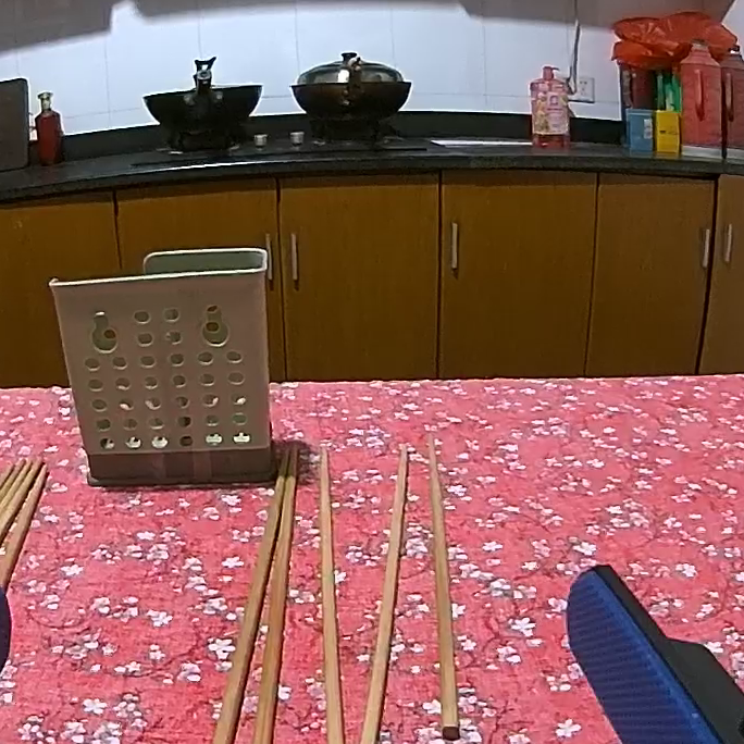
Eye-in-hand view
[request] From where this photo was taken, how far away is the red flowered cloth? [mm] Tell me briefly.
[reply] About 333 mm from the camera.
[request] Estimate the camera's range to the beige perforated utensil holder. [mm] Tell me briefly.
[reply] Depth: 419 mm.
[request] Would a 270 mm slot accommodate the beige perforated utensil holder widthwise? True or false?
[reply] True
